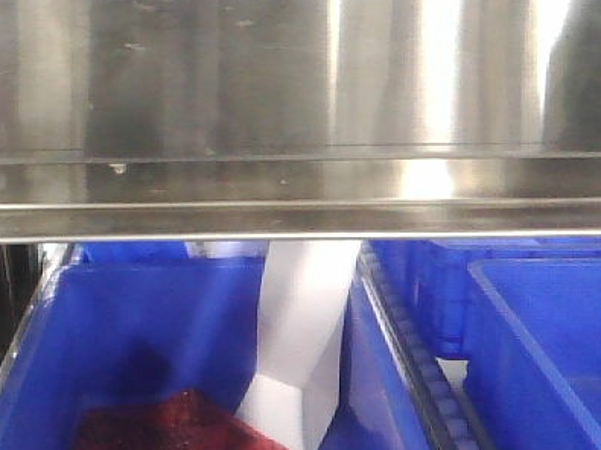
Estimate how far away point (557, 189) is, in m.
0.30
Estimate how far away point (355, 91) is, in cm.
25.8
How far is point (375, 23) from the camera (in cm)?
25.3
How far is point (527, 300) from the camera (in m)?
0.91
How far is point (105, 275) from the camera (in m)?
0.88
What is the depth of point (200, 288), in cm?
87.6
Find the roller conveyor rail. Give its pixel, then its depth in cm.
(423, 374), 97.7 cm
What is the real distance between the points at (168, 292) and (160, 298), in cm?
1.2
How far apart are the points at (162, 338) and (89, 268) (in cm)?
12.1
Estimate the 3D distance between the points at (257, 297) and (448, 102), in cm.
64.9
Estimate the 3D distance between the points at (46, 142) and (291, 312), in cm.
64.0
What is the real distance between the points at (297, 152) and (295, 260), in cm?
60.6
